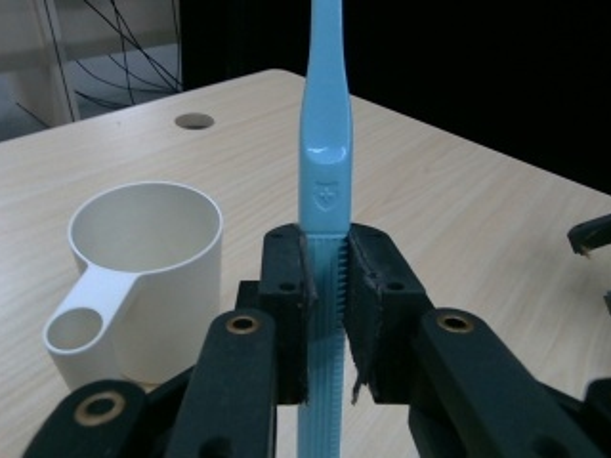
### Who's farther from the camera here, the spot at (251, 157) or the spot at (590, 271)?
My answer is the spot at (251, 157).

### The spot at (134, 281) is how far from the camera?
Roughly 17.3 centimeters.

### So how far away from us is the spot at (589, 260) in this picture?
The spot at (589, 260) sits about 39.1 centimeters away.

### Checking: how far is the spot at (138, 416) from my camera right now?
It's 5.4 centimeters away.

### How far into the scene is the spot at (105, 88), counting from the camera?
172.7 centimeters, roughly.

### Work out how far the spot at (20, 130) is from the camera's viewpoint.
Maybe 158.9 centimeters.

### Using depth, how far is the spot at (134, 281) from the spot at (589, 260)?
That's roughly 39.9 centimeters.

